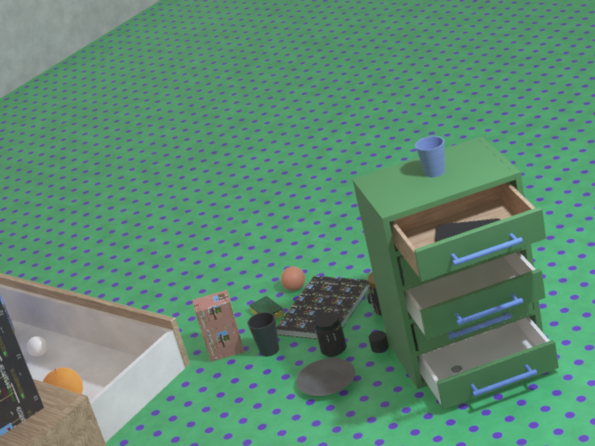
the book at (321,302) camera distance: 3.24 metres
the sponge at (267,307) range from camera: 3.26 metres
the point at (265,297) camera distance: 3.30 metres
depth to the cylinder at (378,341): 3.00 metres
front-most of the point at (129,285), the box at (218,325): the box at (218,325)
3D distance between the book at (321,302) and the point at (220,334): 0.30 metres
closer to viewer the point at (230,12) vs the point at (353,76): the point at (353,76)
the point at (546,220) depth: 3.38 metres
